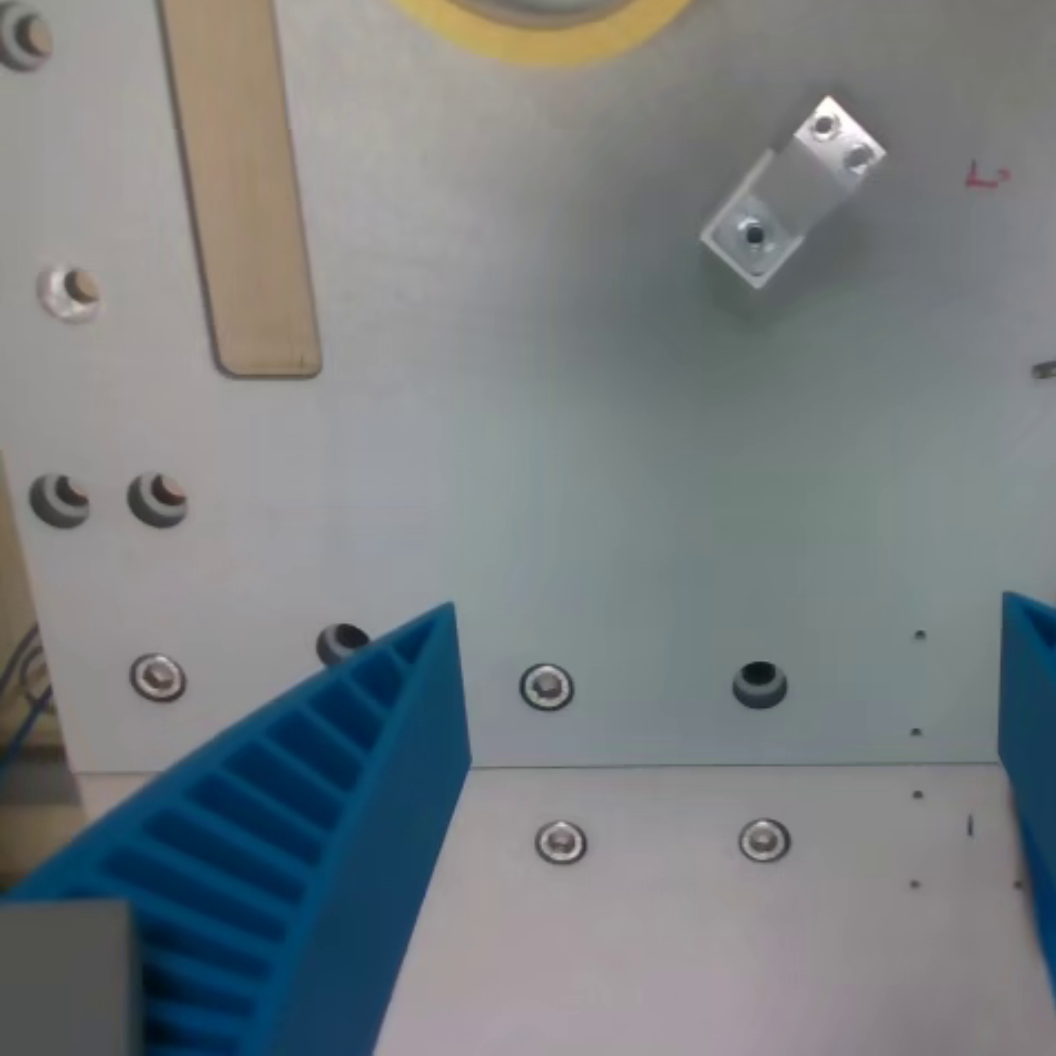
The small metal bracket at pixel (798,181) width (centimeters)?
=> I'd put it at 2.2 cm.
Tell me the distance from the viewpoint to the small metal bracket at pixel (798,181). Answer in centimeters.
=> Around 35.4 cm.
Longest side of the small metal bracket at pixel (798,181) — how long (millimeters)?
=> Estimated 51 mm.
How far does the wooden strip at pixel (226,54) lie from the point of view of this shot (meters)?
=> About 0.367 m from the camera.
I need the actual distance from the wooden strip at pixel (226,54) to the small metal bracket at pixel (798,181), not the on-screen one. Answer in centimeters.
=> Straight line: 15.9 cm.
